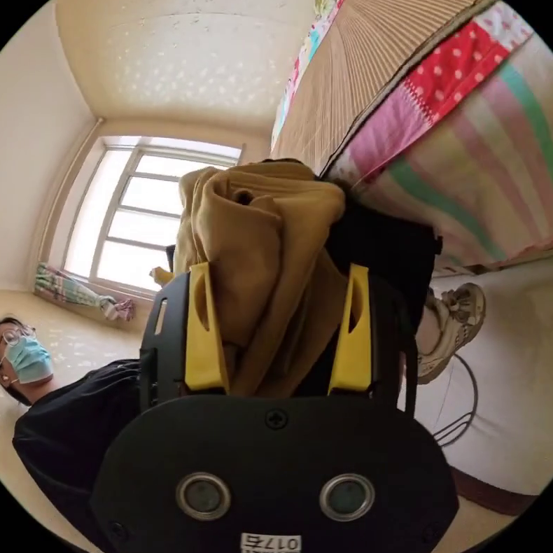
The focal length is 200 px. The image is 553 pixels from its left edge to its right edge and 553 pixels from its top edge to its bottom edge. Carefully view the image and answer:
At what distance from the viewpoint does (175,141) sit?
74.26 inches

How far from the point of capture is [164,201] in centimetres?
202.0

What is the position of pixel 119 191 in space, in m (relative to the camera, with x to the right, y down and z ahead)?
(-2.013, -1.060, 1.870)

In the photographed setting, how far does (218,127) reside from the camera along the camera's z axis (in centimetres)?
193.7

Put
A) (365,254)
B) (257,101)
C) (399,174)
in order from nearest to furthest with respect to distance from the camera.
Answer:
(399,174) → (365,254) → (257,101)

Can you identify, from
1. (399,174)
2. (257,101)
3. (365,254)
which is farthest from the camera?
(257,101)

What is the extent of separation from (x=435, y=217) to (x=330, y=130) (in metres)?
0.236

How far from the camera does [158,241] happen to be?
1979 mm

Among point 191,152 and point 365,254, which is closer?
point 365,254

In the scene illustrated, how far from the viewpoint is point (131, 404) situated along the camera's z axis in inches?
10.01

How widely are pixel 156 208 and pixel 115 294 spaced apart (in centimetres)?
108.7

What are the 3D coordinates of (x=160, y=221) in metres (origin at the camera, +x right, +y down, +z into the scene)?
(-1.359, -0.631, 2.001)

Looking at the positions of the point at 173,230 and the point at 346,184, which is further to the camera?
the point at 173,230

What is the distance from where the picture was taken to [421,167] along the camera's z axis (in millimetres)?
152

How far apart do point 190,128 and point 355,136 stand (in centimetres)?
261.5

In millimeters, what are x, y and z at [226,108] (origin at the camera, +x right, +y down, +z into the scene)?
(-565, -1877, 1659)

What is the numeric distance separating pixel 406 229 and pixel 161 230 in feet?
7.760

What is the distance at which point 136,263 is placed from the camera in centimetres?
190.8

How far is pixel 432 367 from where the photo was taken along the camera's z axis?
33.9cm

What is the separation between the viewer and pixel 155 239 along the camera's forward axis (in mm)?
1976

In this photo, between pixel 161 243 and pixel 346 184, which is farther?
pixel 161 243

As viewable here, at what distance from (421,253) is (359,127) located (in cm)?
19.0

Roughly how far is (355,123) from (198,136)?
97.49 inches
